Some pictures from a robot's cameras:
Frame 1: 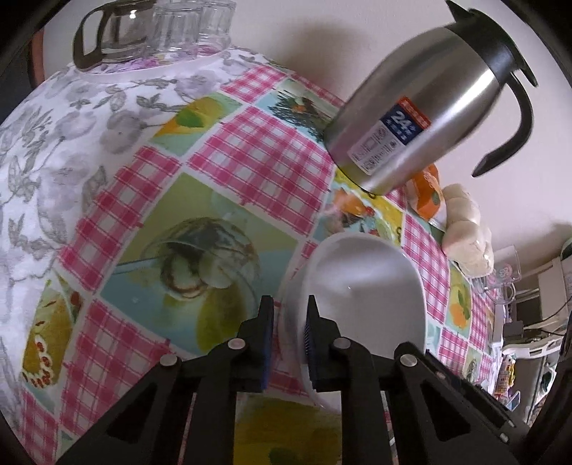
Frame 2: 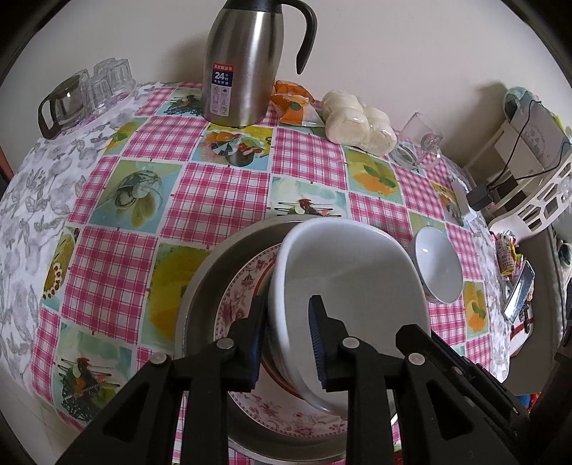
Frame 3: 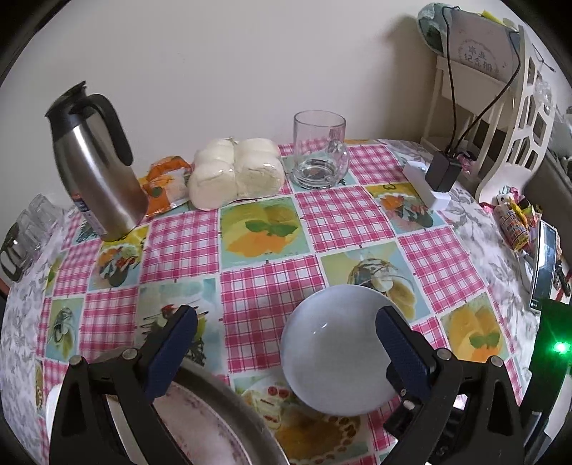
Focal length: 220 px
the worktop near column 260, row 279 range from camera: 0.257 m.
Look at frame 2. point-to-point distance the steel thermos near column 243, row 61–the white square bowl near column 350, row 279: 0.319 m.
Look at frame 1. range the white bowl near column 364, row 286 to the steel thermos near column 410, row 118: 0.157 m.
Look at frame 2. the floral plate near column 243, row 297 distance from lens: 0.180 m.
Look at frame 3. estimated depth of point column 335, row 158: 0.301 m.
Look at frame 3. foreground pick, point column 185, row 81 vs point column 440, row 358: Point column 440, row 358.
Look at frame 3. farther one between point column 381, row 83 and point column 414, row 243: Point column 381, row 83.
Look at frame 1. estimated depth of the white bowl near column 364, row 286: 0.159 m.
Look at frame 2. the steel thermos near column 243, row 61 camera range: 0.229 m.
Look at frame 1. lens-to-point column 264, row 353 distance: 0.073 m.
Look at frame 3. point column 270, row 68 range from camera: 0.335 m.
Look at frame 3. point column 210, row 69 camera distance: 0.306 m.
